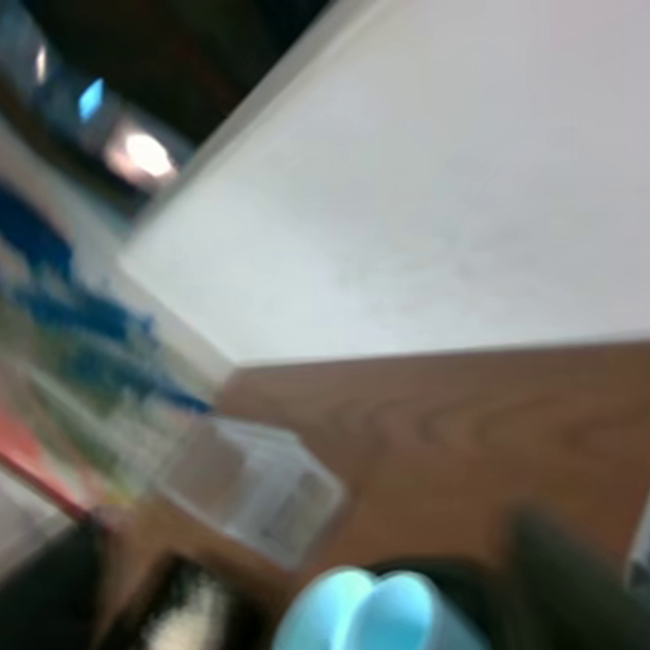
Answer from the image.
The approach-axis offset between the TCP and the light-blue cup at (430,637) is 185mm.
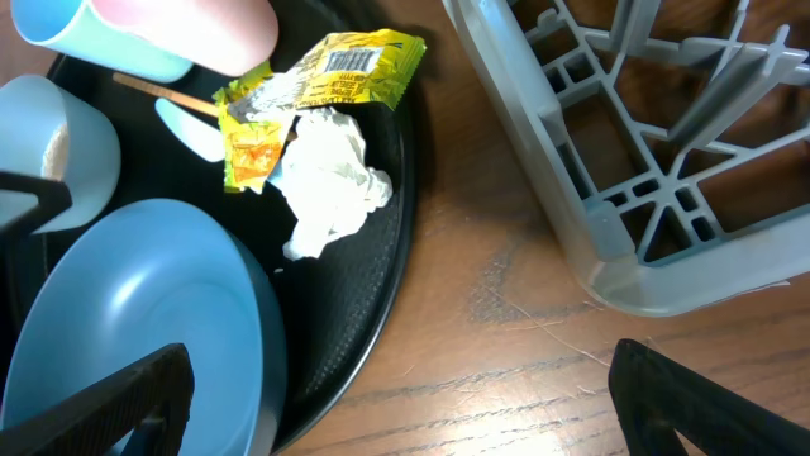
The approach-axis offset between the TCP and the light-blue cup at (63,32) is 174mm.
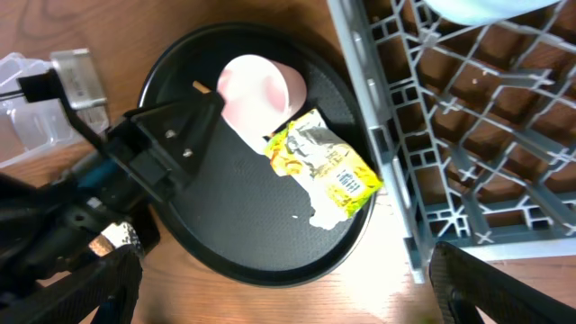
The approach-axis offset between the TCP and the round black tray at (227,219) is 292mm.
